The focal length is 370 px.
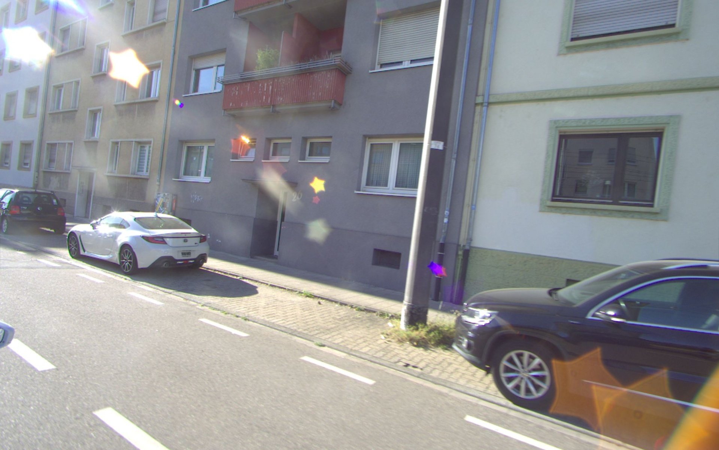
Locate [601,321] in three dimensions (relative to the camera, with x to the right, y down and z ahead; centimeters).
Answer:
(229, 79, 352)

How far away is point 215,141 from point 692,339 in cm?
1338

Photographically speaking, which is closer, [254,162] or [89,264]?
[89,264]

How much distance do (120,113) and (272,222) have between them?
34.4 feet

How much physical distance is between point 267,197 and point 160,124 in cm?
672

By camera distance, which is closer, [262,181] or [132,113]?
[262,181]

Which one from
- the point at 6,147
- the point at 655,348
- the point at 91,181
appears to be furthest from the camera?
the point at 6,147

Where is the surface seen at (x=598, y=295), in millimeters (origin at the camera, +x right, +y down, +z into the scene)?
(2304, 565, 3588)

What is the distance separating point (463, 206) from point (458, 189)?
0.39 meters

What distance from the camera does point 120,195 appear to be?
1652 centimetres

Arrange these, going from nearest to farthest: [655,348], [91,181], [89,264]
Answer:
1. [655,348]
2. [89,264]
3. [91,181]

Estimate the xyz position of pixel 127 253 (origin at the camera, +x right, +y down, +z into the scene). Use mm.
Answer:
(-5112, 389, 8084)

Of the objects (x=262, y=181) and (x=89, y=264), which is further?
(x=262, y=181)

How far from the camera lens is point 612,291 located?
3.58m

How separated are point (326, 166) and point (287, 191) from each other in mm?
1597

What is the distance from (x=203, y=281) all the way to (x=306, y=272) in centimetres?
297

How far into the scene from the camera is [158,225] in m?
8.57

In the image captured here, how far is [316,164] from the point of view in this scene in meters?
10.6

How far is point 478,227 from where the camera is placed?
8.33m

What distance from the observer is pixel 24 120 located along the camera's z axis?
23.0 metres

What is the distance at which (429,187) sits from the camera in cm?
575

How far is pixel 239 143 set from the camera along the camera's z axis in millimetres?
12742

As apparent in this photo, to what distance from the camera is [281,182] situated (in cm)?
1072
